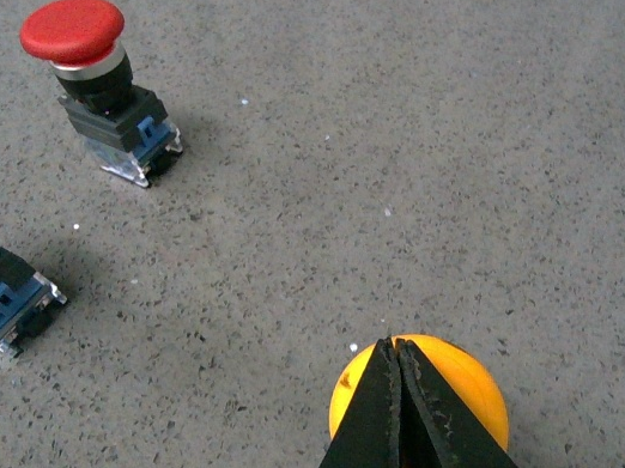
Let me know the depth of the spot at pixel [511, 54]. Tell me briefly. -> Around 284 mm.
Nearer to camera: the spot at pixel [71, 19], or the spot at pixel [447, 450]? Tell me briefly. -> The spot at pixel [447, 450] is closer to the camera.
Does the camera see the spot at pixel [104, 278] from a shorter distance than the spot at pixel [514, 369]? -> no
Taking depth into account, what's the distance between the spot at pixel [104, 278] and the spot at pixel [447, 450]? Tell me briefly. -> It's about 181 mm.
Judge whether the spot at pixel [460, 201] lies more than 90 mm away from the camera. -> yes
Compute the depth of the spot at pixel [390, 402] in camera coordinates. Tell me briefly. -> I'd say 76 mm.
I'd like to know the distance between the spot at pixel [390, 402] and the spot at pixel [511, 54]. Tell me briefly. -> That's roughly 271 mm.
